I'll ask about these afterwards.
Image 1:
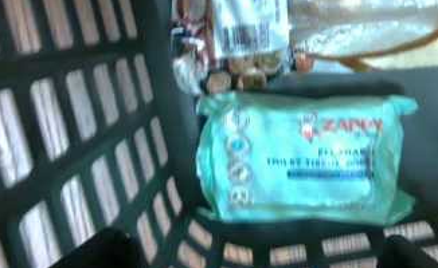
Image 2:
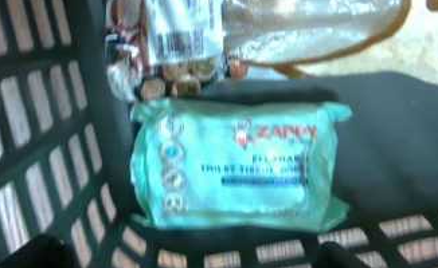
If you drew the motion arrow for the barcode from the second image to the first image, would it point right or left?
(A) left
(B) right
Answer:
(B) right
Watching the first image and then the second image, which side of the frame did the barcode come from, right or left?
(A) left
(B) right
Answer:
(B) right
